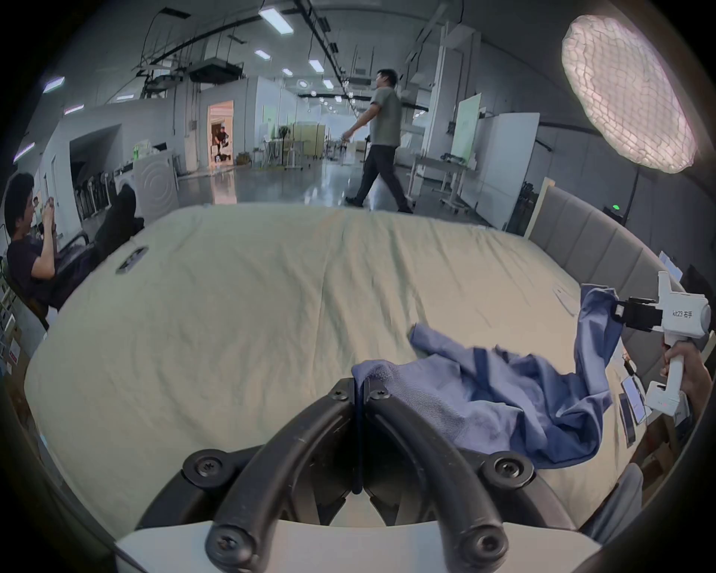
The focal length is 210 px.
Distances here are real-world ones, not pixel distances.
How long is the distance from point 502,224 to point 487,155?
1.349 meters

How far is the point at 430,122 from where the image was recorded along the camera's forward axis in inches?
164.52

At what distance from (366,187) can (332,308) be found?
2.375 m

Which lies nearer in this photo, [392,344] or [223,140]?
[392,344]

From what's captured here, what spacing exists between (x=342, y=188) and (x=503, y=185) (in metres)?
2.556

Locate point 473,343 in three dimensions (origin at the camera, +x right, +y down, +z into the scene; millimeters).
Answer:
(222, 107, 362)

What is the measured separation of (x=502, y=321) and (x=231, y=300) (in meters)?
0.592

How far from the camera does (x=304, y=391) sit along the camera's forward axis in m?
0.263

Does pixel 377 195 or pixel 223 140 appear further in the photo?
pixel 223 140

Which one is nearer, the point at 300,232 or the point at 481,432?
the point at 481,432

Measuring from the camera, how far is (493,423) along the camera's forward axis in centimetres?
19.5

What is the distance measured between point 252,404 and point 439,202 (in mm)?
3768

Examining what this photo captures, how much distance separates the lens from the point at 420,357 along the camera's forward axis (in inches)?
12.89

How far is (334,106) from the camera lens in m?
4.902

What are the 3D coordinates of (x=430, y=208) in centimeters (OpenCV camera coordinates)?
(107.6, -117.9, 291.2)

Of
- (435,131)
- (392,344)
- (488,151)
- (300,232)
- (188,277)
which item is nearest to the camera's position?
(392,344)

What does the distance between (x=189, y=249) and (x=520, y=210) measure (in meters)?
3.160

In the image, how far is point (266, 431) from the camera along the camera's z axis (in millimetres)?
211

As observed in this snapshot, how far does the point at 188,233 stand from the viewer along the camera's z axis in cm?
58.8

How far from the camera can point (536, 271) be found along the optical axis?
655 mm

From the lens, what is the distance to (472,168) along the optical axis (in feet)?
9.290

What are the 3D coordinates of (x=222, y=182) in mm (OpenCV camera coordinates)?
(-2835, -2190, 3521)

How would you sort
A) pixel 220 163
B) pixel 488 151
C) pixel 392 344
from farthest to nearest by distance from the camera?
pixel 220 163 → pixel 488 151 → pixel 392 344
